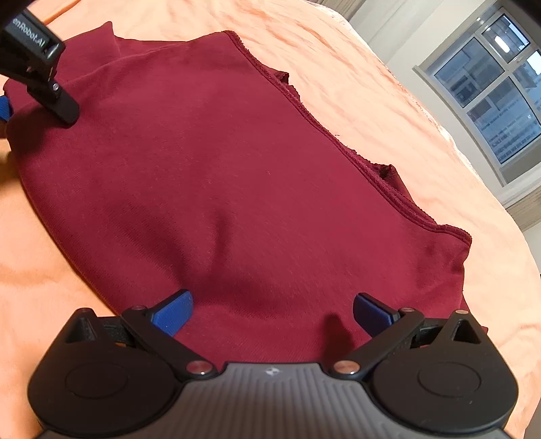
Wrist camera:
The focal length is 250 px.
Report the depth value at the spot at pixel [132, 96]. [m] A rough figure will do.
about 0.16 metres

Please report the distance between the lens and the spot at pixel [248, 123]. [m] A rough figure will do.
about 0.20 metres

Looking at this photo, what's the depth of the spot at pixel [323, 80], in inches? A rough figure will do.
about 13 inches

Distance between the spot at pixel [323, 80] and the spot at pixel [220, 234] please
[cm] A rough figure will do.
about 32 centimetres

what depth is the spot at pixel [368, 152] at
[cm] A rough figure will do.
about 29 centimetres

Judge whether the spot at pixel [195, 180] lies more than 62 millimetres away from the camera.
yes

